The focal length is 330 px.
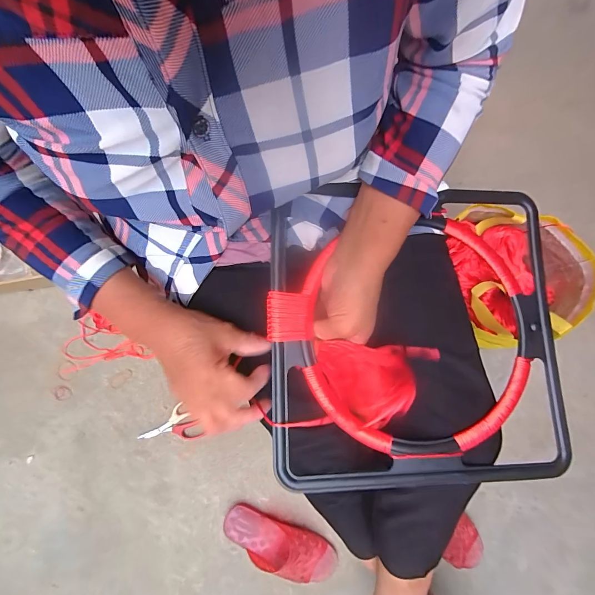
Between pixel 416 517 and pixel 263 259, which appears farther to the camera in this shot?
pixel 416 517

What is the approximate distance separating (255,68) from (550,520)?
3.110 feet

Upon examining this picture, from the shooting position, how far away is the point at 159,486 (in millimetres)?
710

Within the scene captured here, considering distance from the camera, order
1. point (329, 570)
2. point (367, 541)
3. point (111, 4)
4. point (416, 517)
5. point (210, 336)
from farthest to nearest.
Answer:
point (329, 570), point (367, 541), point (416, 517), point (210, 336), point (111, 4)

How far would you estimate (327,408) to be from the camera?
0.35 metres

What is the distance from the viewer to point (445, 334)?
0.37 meters

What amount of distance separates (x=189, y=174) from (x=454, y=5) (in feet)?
0.74

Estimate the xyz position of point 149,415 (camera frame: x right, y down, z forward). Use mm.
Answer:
(-315, 253, 704)

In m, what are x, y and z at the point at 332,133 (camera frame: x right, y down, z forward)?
(0.026, -0.123, 0.244)

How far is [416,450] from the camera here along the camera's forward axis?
344 mm

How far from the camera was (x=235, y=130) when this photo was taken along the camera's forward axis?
23.1 cm

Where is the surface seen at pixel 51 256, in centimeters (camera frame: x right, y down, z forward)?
(-22.9, -3.8, 30.8)

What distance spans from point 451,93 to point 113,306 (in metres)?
0.37

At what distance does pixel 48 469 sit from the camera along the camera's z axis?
0.69m

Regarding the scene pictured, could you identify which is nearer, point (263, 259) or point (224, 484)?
point (263, 259)

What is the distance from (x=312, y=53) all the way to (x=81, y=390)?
0.78 m

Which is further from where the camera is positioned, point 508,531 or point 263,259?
point 508,531

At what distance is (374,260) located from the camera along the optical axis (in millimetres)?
315

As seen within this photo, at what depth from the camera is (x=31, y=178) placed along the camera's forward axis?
313 millimetres

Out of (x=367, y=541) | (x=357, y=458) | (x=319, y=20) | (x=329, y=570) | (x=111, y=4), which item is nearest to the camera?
(x=111, y=4)

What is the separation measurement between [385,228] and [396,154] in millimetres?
69

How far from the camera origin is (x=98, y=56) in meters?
0.18

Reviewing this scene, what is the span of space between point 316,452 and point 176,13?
479 mm
